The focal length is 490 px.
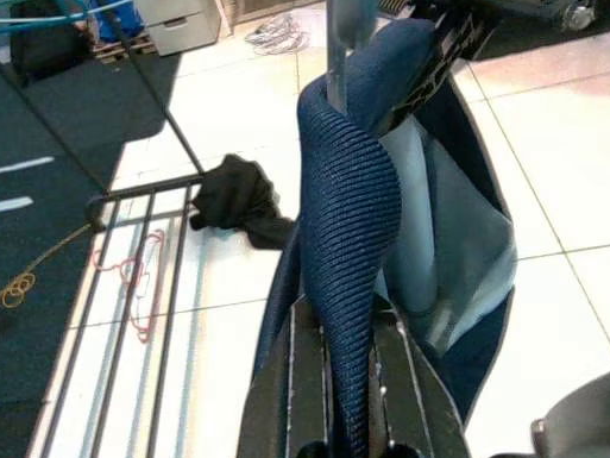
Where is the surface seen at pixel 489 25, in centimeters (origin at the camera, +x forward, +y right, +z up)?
(24.6, 9.6, 10.6)

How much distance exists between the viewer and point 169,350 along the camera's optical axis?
1.11 m

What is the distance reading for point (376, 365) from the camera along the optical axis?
2.97 inches

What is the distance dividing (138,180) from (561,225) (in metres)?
1.18

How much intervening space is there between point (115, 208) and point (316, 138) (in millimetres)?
1431

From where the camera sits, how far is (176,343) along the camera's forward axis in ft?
3.67

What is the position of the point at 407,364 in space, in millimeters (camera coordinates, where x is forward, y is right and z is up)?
(76, 16, -21)

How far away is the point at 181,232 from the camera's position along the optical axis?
47.96 inches

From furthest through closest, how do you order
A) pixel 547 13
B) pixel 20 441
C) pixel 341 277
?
pixel 20 441 → pixel 547 13 → pixel 341 277

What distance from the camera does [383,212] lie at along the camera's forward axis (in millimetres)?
85

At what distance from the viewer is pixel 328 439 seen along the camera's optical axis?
68 mm

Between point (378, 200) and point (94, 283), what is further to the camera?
point (94, 283)

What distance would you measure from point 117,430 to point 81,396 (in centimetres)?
12.3

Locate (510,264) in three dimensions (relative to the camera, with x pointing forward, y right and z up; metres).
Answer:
(0.318, 0.135, -0.023)

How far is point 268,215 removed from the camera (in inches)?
50.10

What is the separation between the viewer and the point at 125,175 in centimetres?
153.4

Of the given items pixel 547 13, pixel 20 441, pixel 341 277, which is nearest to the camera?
pixel 341 277

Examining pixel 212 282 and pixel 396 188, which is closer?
pixel 396 188

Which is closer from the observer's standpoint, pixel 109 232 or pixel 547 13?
pixel 547 13

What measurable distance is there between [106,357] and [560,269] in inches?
40.31

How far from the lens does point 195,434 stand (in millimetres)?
980

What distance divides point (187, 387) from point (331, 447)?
1.06m
